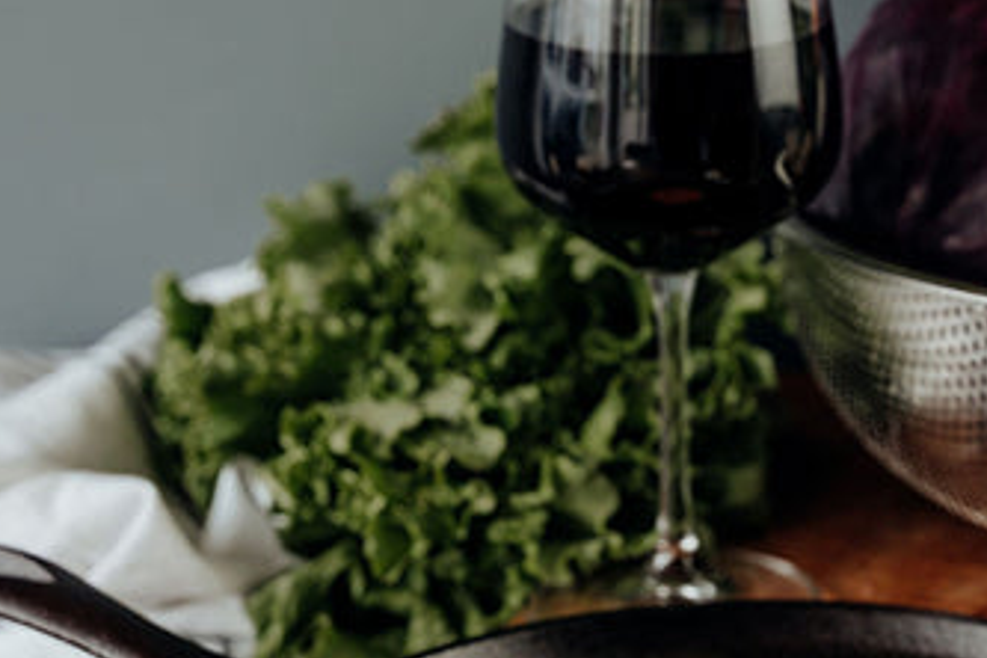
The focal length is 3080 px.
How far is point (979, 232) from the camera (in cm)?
84.2
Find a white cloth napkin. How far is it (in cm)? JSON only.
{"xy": [37, 502], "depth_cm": 85.5}
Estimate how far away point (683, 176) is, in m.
0.747
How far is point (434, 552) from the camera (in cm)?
84.0
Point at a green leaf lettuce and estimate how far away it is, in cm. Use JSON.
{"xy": [446, 401], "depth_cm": 84.0}
